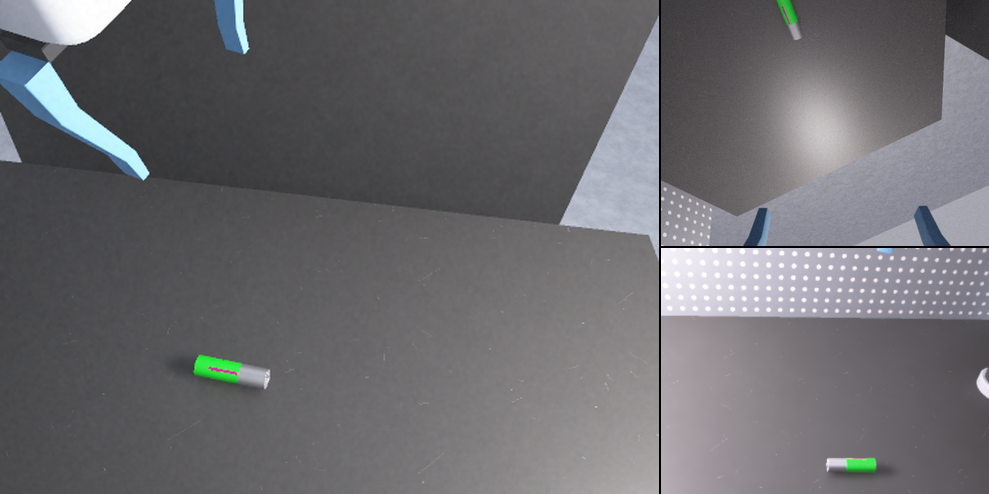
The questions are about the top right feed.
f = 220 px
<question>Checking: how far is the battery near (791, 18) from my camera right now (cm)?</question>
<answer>In this image, the depth of the battery near (791, 18) is roughly 31.7 centimeters.</answer>
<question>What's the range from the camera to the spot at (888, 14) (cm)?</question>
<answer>The camera sees the spot at (888, 14) at a depth of 37.2 centimeters.</answer>
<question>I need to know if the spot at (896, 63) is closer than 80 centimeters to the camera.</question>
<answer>yes</answer>
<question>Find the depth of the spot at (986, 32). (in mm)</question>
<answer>The estimated depth of the spot at (986, 32) from the camera is 668 millimeters.</answer>
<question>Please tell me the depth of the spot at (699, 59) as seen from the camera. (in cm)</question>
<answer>The spot at (699, 59) appears at a camera distance of 33.6 centimeters.</answer>
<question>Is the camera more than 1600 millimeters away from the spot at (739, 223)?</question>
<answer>yes</answer>
